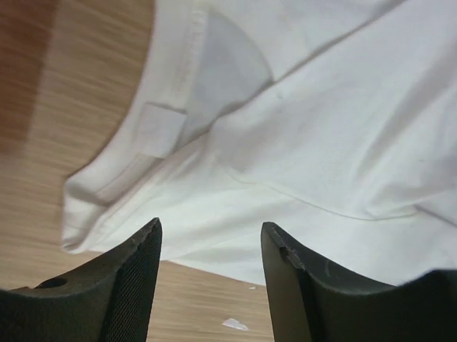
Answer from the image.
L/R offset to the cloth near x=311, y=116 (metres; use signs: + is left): -0.069
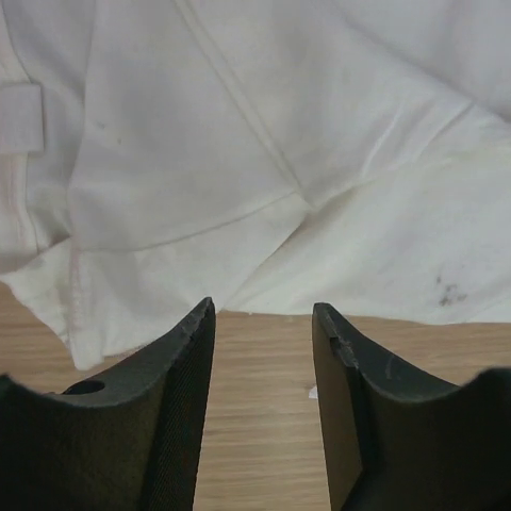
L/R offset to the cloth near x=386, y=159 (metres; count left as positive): -0.062
